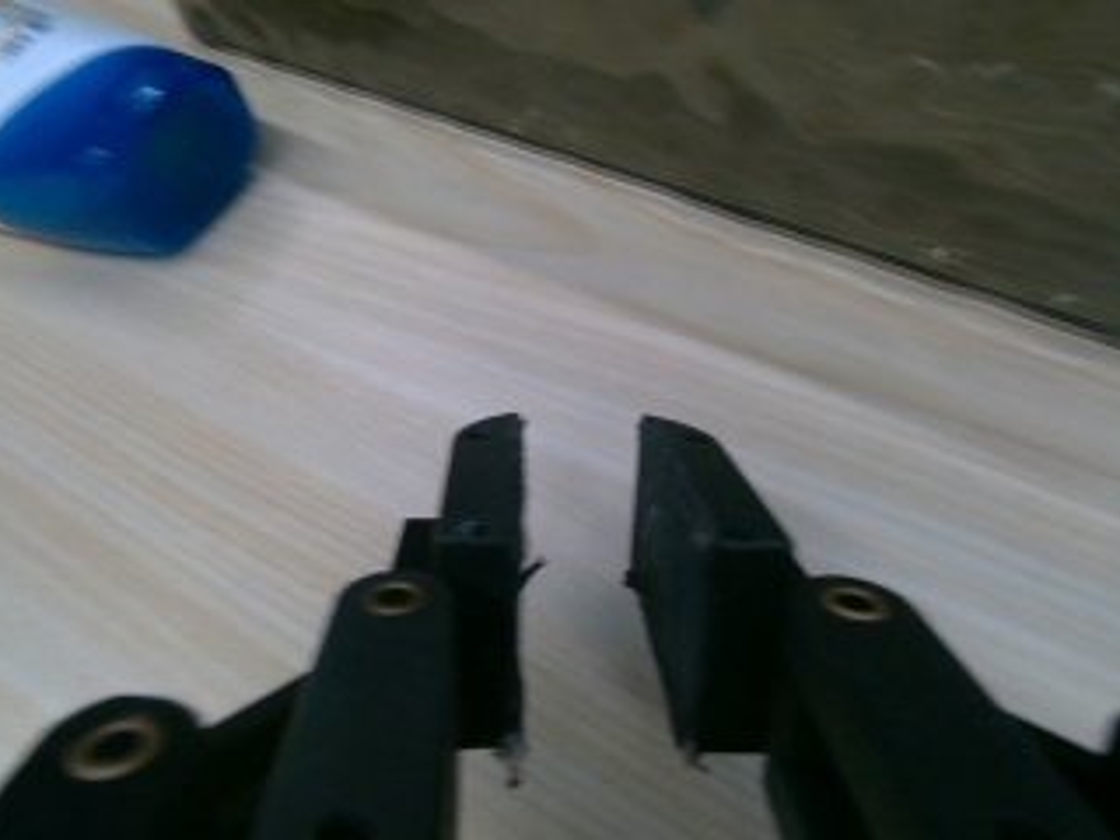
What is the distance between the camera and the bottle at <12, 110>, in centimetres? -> 16.0 cm
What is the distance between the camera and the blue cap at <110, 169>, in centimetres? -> 15.9 cm
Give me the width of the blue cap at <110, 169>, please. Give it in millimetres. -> 54 mm
